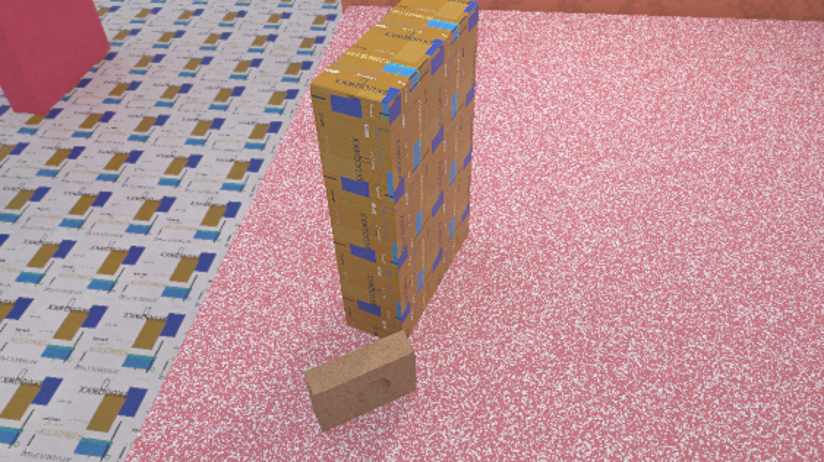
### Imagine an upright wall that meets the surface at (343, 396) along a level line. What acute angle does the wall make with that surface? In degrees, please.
About 0°.

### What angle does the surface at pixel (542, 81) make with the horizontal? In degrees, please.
About 0°.

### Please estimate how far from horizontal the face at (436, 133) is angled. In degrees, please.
About 90°.

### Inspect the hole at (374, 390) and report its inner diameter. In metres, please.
About 0.028m.

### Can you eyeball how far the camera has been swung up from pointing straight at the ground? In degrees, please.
About 45°.

